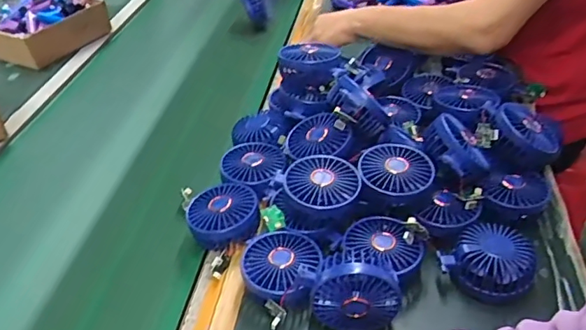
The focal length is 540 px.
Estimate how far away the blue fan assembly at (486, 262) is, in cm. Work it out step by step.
Edge pixels: (437, 257), (537, 258)
Physical size ~ 11.2 cm
Size in the image = sqrt((537 - 437)**2 + (258 - 257)**2) = 100 px
Depth = focal length * physical size / size in the image = 540 * 11.2 / 100 = 60.5 cm
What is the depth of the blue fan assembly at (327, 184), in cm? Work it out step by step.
Edge pixels: (282, 188), (361, 188)
Physical size ~ 9.2 cm
Size in the image = 361 - 282 = 79 px
Depth = focal length * physical size / size in the image = 540 * 9.2 / 79 = 62.9 cm
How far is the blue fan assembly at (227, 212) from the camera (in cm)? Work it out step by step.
Edge pixels: (185, 216), (260, 216)
Physical size ~ 9.1 cm
Size in the image = 260 - 185 = 75 px
Depth = focal length * physical size / size in the image = 540 * 9.1 / 75 = 65.5 cm
